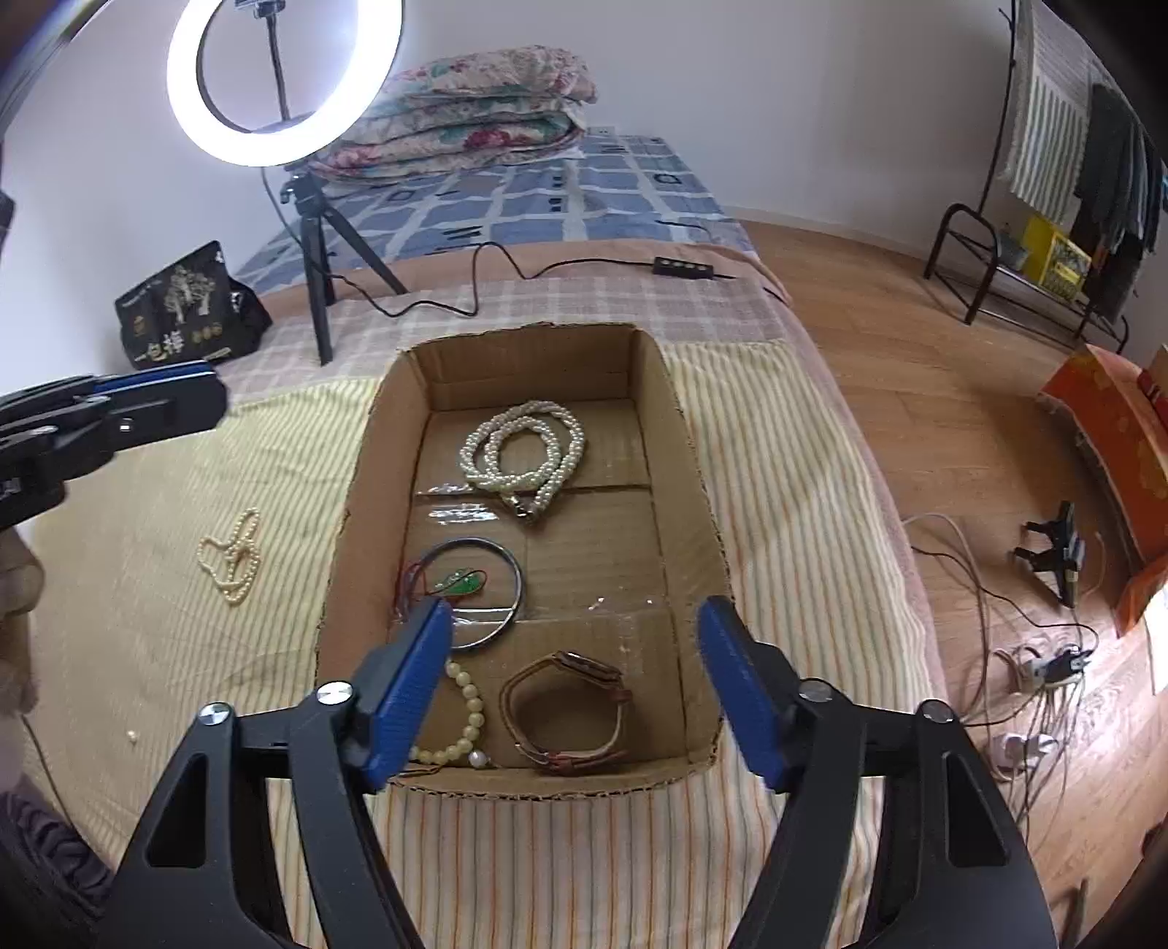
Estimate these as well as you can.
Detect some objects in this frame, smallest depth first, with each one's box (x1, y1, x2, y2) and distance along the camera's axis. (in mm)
- brown leather bracelet: [500, 650, 631, 775], 183 mm
- white pearl necklace: [409, 661, 489, 769], 185 mm
- green pendant: [429, 569, 486, 598], 240 mm
- cardboard box: [318, 324, 729, 797], 244 mm
- white pearl necklace: [196, 507, 261, 606], 257 mm
- white pearl necklace: [458, 400, 585, 517], 286 mm
- black tripod: [236, 0, 407, 366], 319 mm
- black power strip: [652, 256, 715, 280], 449 mm

